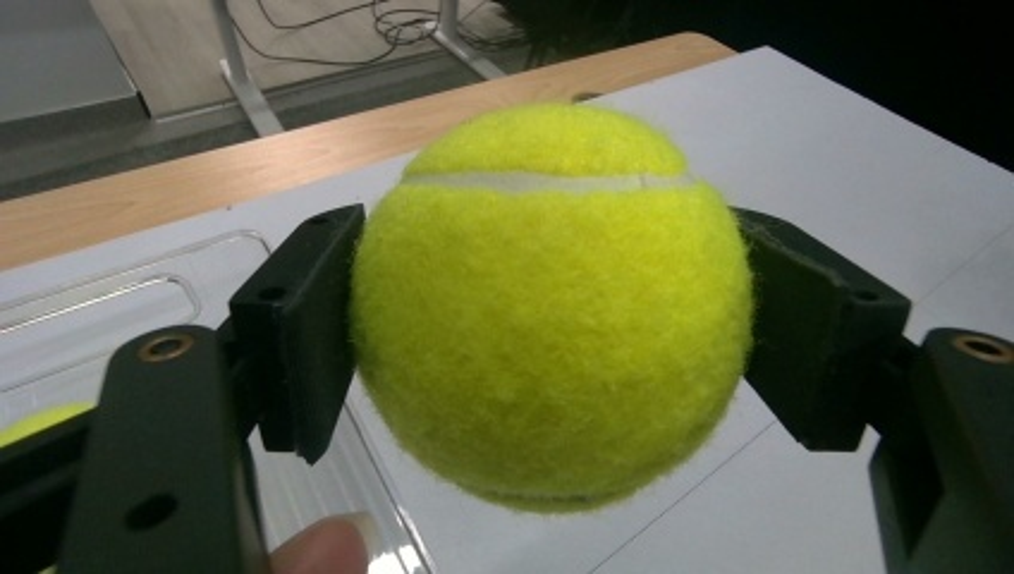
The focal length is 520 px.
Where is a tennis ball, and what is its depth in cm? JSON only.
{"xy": [553, 297], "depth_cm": 7.3}
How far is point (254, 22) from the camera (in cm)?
201.5
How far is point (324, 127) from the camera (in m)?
0.45
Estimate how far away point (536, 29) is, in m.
2.06
